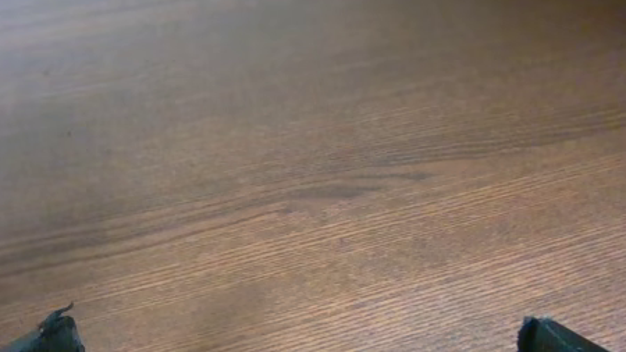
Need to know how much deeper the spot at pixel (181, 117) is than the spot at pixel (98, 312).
around 10.9 cm
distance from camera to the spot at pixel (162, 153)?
around 32.4 cm
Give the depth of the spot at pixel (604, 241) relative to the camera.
around 27.3 cm
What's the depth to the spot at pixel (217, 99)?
around 36.5 cm
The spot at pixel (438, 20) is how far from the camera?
around 45.1 cm
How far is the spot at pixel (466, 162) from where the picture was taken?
around 31.8 cm
